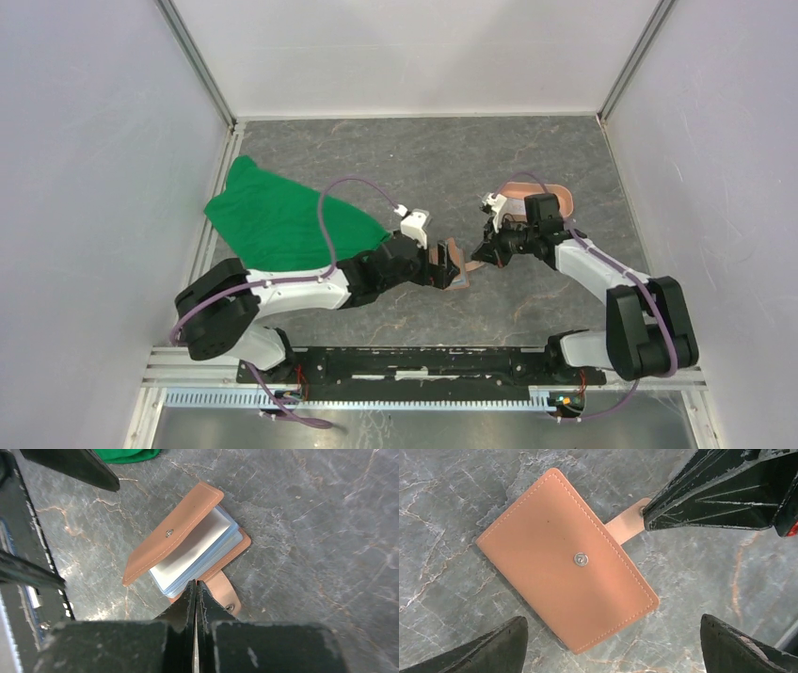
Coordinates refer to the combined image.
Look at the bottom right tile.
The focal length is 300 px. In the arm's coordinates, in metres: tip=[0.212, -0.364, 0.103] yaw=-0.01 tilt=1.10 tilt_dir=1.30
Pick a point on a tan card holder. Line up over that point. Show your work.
Tan card holder: at (571, 572)
Spot straight below the gripper: (572, 626)
Offset right in the picture ~ -0.007 m
Offset up in the picture ~ 0.033 m
Picture right, in the arm's axes = (cos(yaw), sin(yaw)) = (cos(-0.01), sin(-0.01)) = (1.000, -0.010)
Picture up, in the arm's axes = (-sin(yaw), cos(yaw)) = (0.010, 1.000)
Move = offset right * picture right + offset up * picture up = -0.007 * (1.000, -0.010) + 0.033 * (0.010, 1.000) = (-0.007, 0.033) m
Goal = tip + move = (0.212, -0.364) + (-0.007, 0.033) = (0.205, -0.331) m
Distance to move = sqrt((-0.007)**2 + 0.033**2) = 0.034 m
Lined up to begin with (within 0.02 m)? 0.034 >= 0.02, so no
